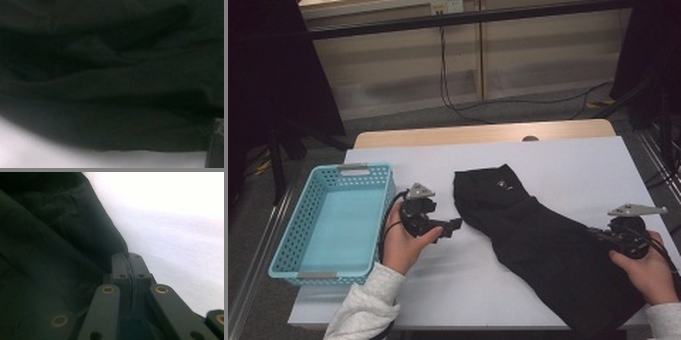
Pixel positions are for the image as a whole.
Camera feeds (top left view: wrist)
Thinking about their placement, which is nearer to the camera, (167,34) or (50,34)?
(50,34)

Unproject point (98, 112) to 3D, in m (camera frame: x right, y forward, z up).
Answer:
(-0.007, 0.167, -0.014)

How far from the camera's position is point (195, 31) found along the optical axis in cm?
20.9

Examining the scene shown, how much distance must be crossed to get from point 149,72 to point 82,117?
4.2 centimetres

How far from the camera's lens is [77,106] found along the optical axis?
0.545 ft

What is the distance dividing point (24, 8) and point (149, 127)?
86 mm

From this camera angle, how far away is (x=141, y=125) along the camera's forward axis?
0.560 feet

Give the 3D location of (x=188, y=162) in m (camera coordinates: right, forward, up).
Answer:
(0.037, 0.184, -0.040)

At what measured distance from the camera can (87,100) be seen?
6.53 inches

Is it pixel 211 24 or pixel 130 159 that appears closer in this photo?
pixel 130 159

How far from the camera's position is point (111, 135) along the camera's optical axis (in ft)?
0.55

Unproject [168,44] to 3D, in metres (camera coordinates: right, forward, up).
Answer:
(0.029, 0.203, 0.021)

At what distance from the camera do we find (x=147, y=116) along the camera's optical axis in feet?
0.57

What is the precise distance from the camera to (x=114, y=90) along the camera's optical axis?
17.0cm

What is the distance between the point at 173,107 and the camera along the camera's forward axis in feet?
0.59

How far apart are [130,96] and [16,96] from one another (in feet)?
0.18

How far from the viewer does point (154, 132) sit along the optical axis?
0.17m

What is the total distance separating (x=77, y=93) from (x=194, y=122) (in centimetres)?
5.8

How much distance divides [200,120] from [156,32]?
0.05m

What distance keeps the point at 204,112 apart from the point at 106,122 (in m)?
0.05

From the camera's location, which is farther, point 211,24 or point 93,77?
point 211,24
